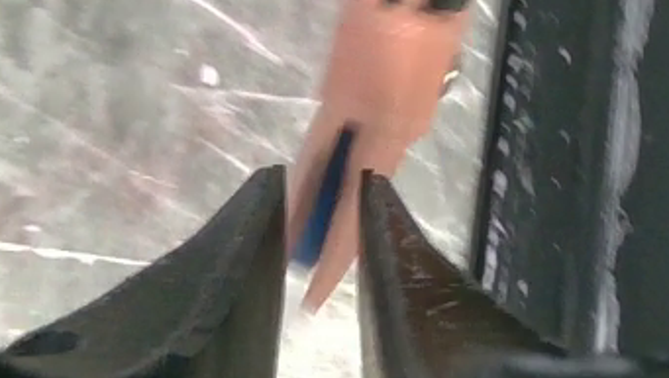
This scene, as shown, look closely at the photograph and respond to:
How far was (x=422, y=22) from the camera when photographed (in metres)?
0.142

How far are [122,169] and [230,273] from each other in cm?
27.7

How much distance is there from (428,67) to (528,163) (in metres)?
0.281

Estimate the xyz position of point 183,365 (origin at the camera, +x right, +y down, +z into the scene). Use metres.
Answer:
(-0.012, 0.014, 0.069)

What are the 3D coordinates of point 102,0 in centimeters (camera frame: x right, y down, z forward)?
(-10.0, -8.1, 36.0)

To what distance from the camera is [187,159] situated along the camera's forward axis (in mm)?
370

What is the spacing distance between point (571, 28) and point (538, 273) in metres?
0.125

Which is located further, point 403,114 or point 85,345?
point 403,114

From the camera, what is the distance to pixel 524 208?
0.414 metres

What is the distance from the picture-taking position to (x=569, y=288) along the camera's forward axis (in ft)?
1.376

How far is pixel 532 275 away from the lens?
414 millimetres

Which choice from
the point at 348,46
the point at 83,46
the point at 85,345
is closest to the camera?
the point at 85,345

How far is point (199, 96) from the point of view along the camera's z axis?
0.372 meters

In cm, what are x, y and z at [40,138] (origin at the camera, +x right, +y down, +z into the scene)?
(-12.1, -2.2, 35.3)

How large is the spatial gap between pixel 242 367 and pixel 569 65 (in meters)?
0.365

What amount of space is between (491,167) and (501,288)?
5.8cm

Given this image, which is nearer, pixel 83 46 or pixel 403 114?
pixel 403 114

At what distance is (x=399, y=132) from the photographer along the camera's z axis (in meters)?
0.151

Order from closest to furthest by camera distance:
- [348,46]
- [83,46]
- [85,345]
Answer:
[85,345] → [348,46] → [83,46]

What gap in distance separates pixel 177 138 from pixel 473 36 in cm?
15.2

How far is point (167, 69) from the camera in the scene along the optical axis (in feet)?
1.207

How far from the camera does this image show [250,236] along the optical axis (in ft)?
0.358

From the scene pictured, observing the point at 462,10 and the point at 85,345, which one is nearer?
the point at 85,345
